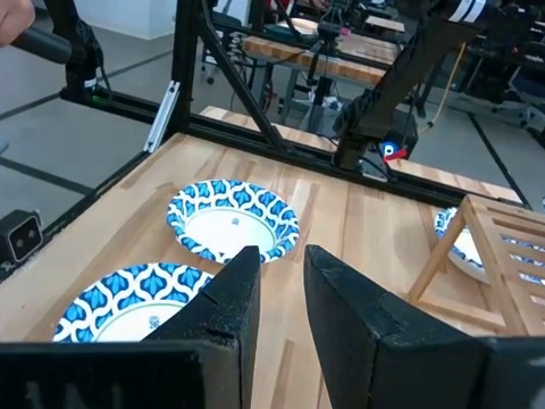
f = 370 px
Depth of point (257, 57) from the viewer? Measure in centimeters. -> 181.6 centimeters
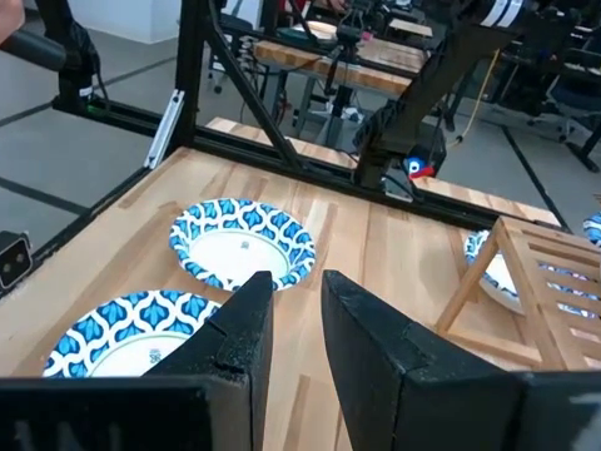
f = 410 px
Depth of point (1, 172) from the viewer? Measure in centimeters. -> 199.1 centimeters
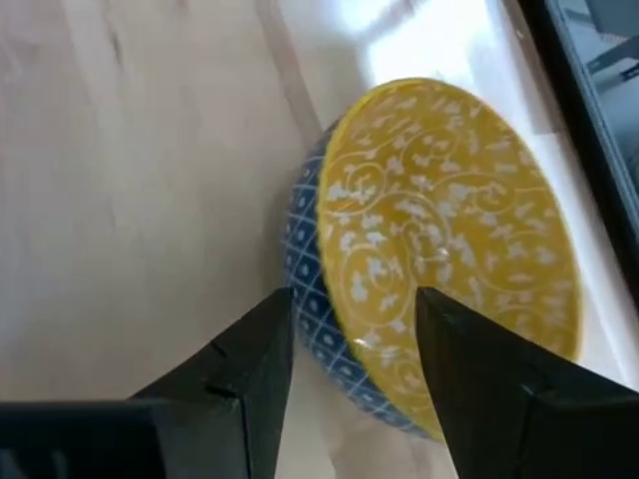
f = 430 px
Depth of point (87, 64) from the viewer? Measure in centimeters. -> 14.2 centimeters
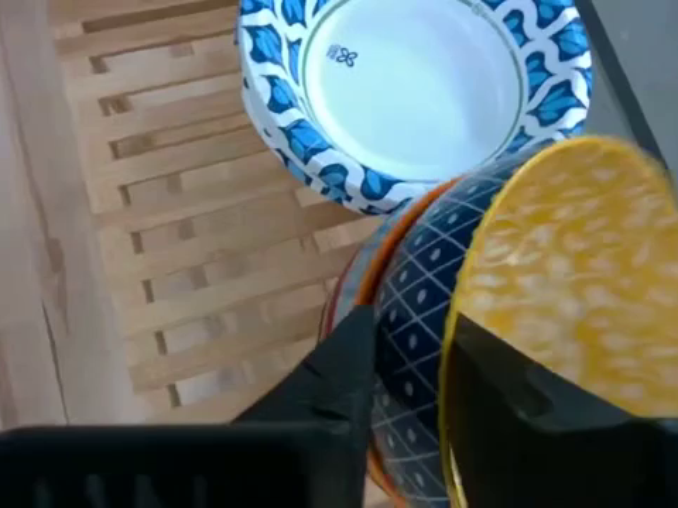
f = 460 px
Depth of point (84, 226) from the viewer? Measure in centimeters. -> 41.5 centimeters
